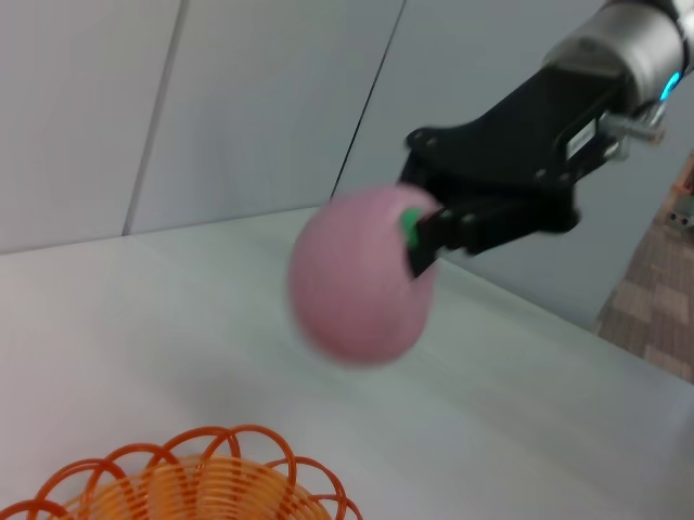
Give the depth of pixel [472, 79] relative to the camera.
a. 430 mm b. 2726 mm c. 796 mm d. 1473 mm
c
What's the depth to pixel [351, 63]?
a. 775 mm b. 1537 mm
a
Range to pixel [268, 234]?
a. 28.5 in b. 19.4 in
a
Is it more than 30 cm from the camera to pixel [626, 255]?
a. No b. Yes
b
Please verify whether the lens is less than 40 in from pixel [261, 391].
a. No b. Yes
b
